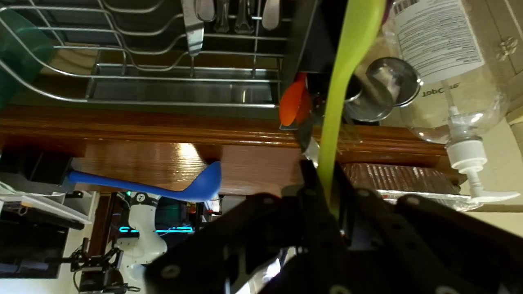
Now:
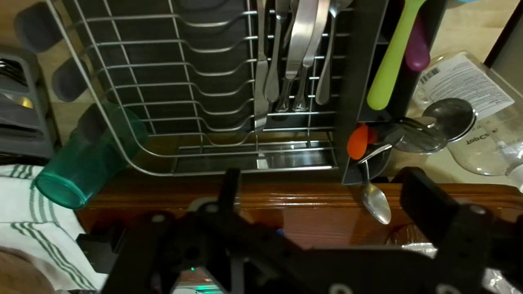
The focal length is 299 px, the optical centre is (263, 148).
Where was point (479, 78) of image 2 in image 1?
[459, 21]
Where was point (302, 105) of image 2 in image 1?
[245, 28]
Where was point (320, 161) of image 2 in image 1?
[264, 96]
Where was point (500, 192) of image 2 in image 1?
hidden
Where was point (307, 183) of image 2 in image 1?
[247, 119]
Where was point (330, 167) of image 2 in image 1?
[273, 106]
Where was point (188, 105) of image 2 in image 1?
[98, 15]
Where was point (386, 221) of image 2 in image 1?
hidden
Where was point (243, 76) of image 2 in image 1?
out of view
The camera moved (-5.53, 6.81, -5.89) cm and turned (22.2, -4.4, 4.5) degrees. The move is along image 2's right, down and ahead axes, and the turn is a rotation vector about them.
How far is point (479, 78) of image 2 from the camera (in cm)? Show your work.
In image 1: (459, 21)
Lens distortion: small
Without the rotation = (459, 21) rotated by (-22.2, 4.4, -4.5) degrees = (468, 126)
Disparity in y = 126 − 78 = 48 px
Pixels from centre = 126 − 148 = -22 px
Depth = (focal length × move down − pixels from centre × move ahead) ÷ disparity = (299 × 6.81 − (-22) × (-5.89)) ÷ 48 = (2036.19 − 129.58) ÷ 48 = 1906.61 ÷ 48 = 39.7 cm
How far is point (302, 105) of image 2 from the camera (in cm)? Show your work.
In image 1: (245, 28)
Lens distortion: small
Without the rotation = (245, 28) rotated by (-22.2, 4.4, -4.5) degrees = (264, 151)
Disparity in y = 151 − 105 = 46 px
Pixels from centre = 151 − 148 = 3 px
Depth = (focal length × move down − pixels from centre × move ahead) ÷ disparity = (299 × 6.81 − 3 × (-5.89)) ÷ 46 = (2036.19 − (-17.67)) ÷ 46 = 2053.86 ÷ 46 = 44.6 cm
